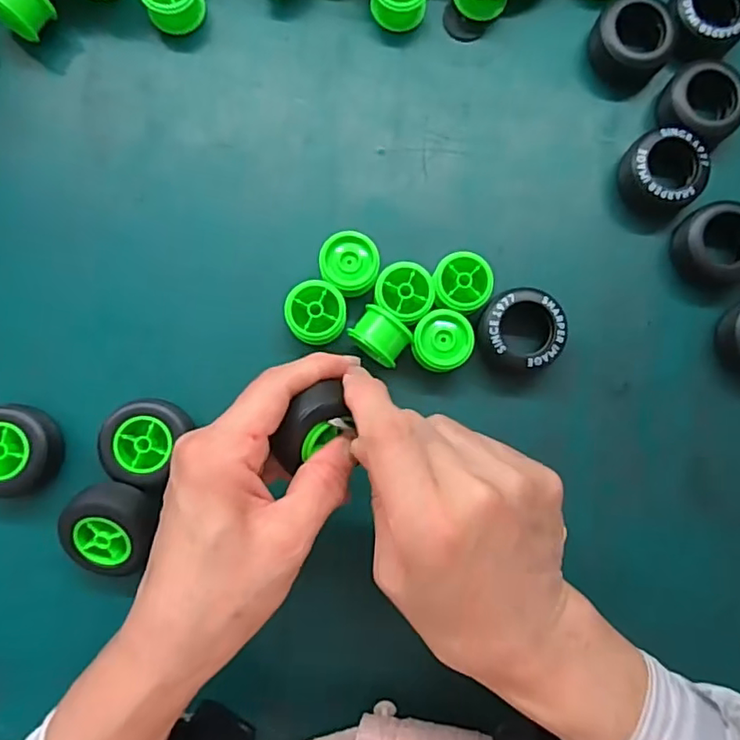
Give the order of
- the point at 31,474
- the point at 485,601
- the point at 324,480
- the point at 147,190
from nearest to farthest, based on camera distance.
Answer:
1. the point at 485,601
2. the point at 324,480
3. the point at 31,474
4. the point at 147,190

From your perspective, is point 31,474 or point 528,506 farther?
point 31,474

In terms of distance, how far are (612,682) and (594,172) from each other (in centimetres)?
28.4

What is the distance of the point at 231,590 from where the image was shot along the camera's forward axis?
0.219m

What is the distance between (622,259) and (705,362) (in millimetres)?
82

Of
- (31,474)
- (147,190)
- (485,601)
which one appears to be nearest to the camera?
(485,601)

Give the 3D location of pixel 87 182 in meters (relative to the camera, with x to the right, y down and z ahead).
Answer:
(-0.167, -0.111, 0.350)

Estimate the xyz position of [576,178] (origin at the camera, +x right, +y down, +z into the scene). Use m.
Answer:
(0.127, -0.118, 0.357)

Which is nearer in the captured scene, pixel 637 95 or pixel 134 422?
pixel 134 422

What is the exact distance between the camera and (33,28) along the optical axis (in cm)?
34.0

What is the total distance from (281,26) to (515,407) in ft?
0.905

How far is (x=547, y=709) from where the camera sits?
0.764 ft

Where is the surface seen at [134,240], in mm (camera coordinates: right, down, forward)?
(-139, -76, 347)

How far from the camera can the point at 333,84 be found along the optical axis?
0.361 meters

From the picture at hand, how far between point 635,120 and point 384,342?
22.2 centimetres

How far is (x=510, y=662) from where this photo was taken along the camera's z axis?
228 mm

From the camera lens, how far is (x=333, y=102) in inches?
14.18

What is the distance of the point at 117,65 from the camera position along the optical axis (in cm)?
36.0

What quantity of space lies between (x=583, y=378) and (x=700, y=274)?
0.091 metres

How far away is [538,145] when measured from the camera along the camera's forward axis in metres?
0.358

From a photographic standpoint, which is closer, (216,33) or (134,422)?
(134,422)

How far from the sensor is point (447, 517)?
8.35 inches

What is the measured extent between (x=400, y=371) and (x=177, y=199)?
0.547ft
